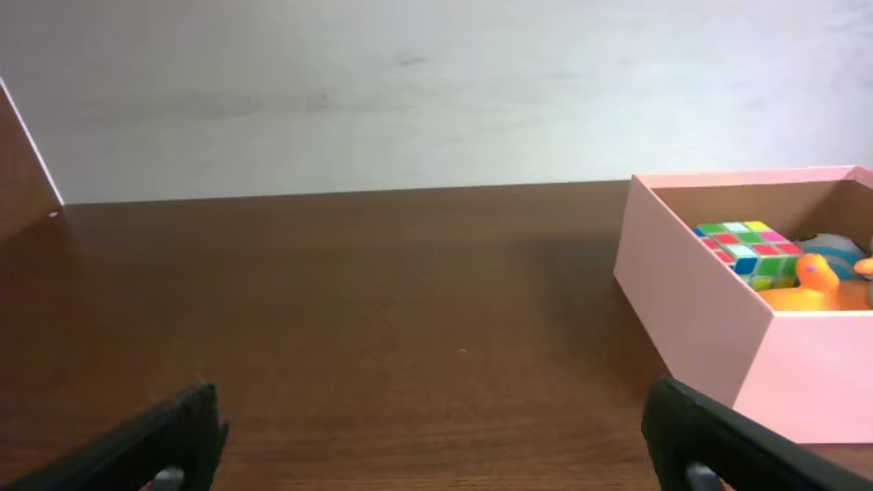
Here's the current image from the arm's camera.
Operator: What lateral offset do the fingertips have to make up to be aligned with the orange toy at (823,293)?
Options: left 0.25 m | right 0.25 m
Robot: right 0.25 m
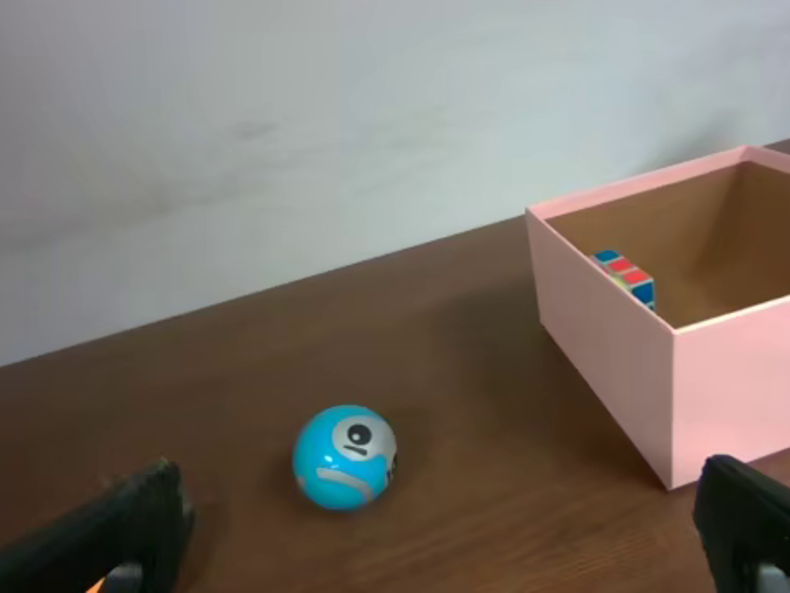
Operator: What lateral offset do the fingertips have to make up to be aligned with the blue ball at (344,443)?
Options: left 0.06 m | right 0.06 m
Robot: left 0.06 m
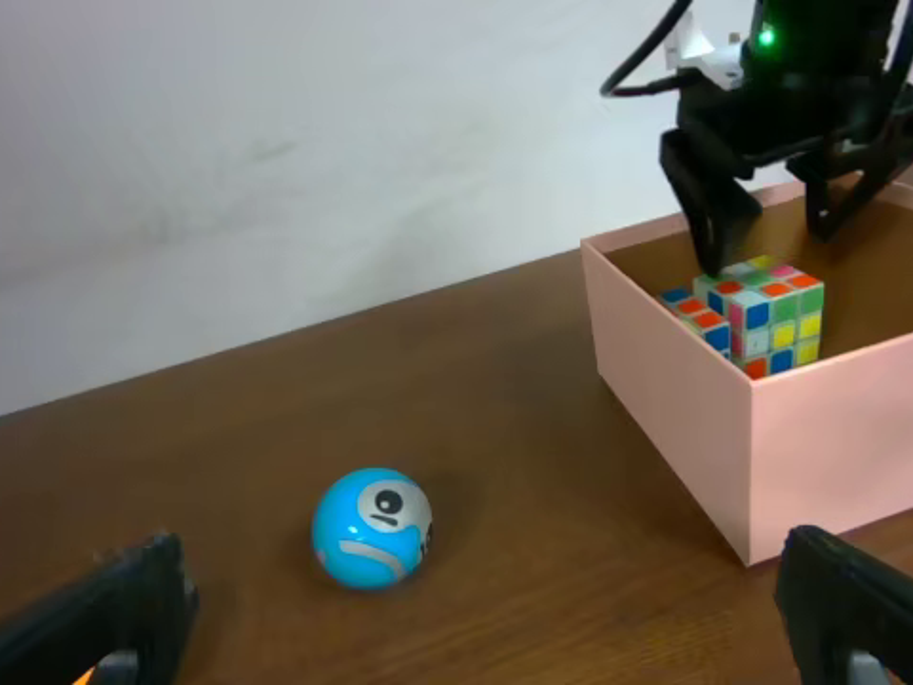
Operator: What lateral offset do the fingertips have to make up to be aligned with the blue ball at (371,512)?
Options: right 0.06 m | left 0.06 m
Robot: left 0.06 m
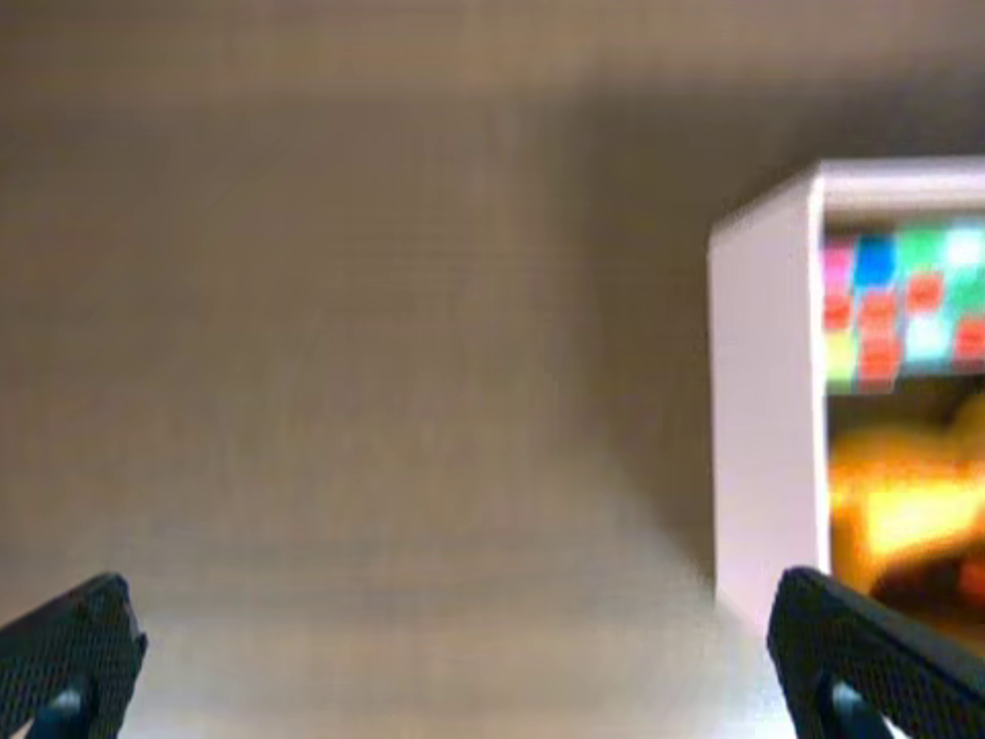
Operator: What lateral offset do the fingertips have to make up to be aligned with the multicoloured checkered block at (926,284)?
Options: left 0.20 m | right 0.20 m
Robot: right 0.20 m
